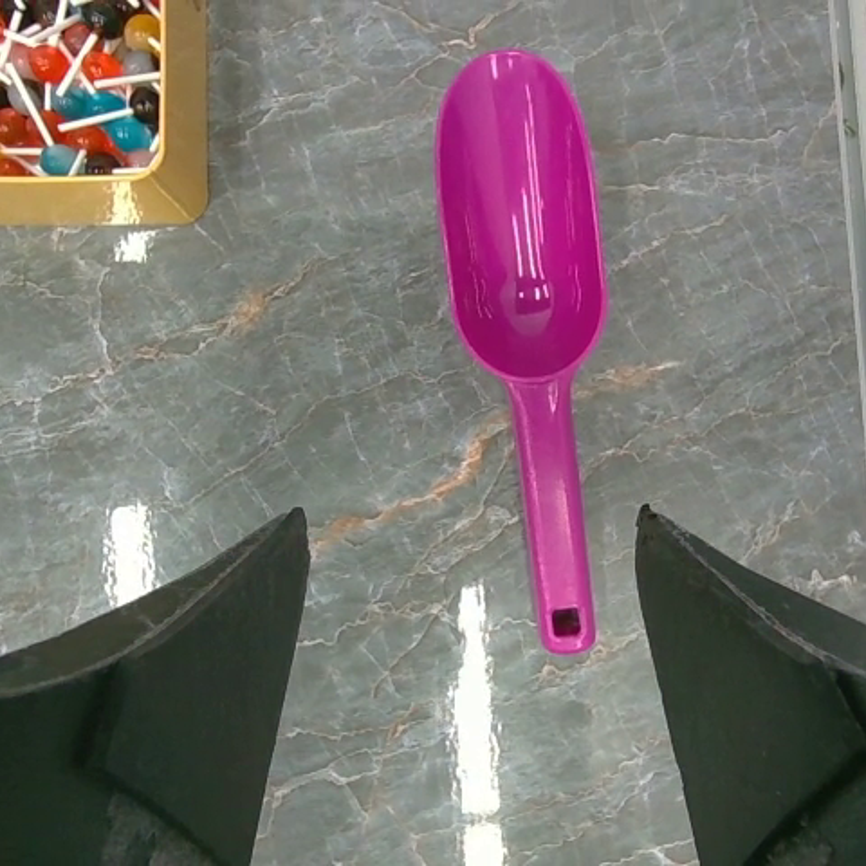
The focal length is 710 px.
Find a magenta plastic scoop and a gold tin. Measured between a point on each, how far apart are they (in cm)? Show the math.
Magenta plastic scoop: at (513, 161), depth ≈ 26.2 cm
Gold tin: at (168, 193), depth ≈ 26.3 cm
Offset in the image plane ≈ 13.0 cm
Depth offset = 26.3 - 26.2 = 0.1 cm
Total distance = √(offset in the image plane² + depth offset²) = √(13.0² + 0.1²) = 13.0 cm
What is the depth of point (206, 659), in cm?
9.5
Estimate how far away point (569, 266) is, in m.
0.277
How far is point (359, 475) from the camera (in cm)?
29.8
